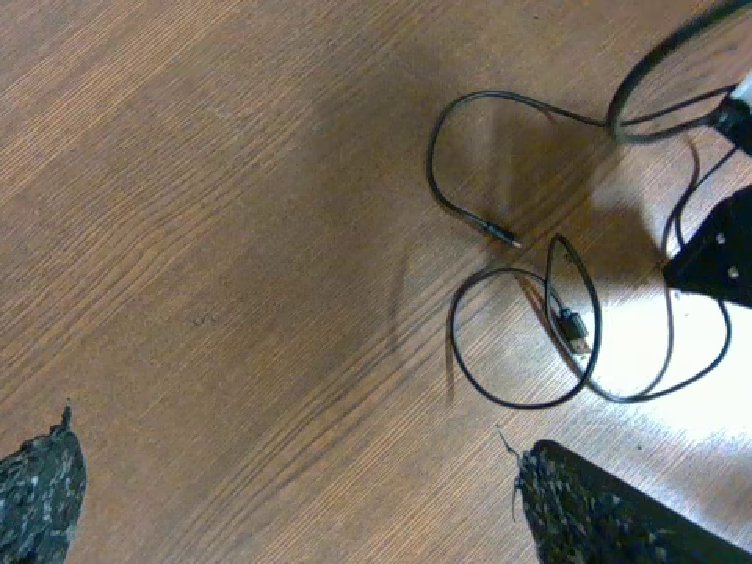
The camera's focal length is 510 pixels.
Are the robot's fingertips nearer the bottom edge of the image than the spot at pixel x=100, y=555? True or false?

false

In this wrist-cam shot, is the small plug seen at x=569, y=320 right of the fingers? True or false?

true

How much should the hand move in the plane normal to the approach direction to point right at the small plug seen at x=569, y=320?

right by 17.7 centimeters and down by 10.6 centimeters

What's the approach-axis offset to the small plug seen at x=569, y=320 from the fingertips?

23.5 centimeters

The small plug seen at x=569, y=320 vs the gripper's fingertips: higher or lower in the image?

higher

